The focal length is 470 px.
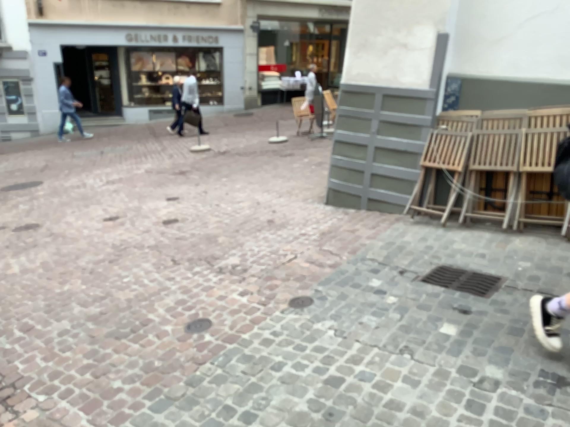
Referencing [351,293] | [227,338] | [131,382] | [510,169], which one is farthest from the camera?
[510,169]

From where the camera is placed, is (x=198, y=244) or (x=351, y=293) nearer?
(x=351, y=293)

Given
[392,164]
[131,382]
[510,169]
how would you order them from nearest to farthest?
[131,382] → [510,169] → [392,164]

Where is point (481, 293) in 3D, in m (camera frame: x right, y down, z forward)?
(1.32, 0.52, 3.09)

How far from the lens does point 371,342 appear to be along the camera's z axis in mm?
2646

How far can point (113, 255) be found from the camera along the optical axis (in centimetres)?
447

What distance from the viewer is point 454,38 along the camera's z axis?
440 centimetres

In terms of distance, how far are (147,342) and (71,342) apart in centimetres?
51

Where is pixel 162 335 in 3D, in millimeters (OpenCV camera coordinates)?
(-739, 767, 2951)

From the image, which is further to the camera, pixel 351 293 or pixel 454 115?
pixel 454 115

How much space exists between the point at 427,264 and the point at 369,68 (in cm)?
233

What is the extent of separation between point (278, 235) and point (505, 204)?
211 centimetres

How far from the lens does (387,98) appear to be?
478 centimetres

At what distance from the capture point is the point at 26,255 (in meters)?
4.74

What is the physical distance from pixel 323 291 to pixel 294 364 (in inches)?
34.8

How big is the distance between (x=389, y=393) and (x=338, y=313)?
32.7 inches

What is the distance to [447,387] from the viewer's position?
2217 millimetres

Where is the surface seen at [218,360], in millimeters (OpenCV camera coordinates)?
(-347, 820, 2627)

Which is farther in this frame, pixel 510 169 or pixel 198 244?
pixel 198 244

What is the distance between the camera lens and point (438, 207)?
4508 mm

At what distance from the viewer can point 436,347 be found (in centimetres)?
255

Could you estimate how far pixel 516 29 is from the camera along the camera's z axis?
13.3 feet

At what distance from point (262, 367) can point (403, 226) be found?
2419mm
